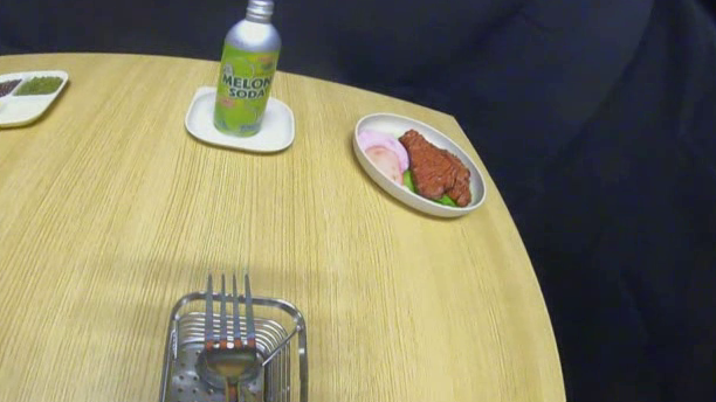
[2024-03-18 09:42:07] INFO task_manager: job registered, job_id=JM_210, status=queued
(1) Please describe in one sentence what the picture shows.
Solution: The picture shows a light table against a dark backdrop, holding a green and silver bottle on a small white tray, a plate of reddish-brown food, a partly visible divided dish, and a metal basket near a fork.
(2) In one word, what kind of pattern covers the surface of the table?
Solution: Woodgrain
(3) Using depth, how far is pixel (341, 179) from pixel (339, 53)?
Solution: 38.2 cm
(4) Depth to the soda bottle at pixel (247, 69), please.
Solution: 38.3 cm
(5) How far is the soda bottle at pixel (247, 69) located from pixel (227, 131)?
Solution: 10.4 cm
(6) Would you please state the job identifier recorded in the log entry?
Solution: The recorded job identifier is JM_210.
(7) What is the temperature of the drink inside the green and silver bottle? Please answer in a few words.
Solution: Cannot be determined from the photo.
